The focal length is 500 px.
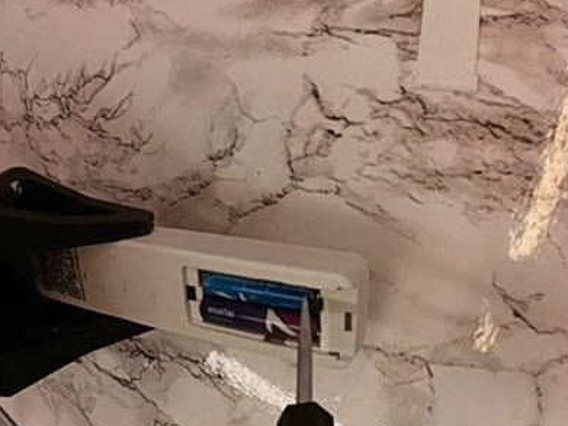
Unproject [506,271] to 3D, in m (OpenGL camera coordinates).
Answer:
(0.080, -0.020, -0.167)

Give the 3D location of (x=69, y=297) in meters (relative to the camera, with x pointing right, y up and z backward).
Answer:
(-0.093, -0.036, -0.202)

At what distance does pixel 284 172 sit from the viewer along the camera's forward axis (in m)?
0.21

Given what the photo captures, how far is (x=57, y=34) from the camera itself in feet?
1.00

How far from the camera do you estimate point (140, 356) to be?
23.5cm

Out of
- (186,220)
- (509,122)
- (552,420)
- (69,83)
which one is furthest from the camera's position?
(69,83)

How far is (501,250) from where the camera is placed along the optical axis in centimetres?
16.9

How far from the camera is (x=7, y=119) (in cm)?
31.7

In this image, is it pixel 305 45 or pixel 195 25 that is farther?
pixel 195 25

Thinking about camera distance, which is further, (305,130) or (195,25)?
(195,25)

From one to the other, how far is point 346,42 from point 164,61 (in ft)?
0.33

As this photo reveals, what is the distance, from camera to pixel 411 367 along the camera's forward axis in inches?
7.00

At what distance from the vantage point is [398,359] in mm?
181

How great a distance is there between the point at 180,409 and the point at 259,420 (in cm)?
4.2

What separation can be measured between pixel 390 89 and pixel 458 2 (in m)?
0.05

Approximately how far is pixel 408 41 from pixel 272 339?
13.0 cm

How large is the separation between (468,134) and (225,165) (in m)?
0.11

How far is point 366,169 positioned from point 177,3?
146mm

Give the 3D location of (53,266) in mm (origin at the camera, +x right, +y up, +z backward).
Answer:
(-100, -22, -201)

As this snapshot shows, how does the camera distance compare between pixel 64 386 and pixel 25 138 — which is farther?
pixel 25 138

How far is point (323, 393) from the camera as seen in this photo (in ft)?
0.63

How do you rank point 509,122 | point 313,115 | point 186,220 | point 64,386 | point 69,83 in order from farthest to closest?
point 69,83 → point 64,386 → point 186,220 → point 313,115 → point 509,122

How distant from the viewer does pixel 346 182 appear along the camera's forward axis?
0.20m
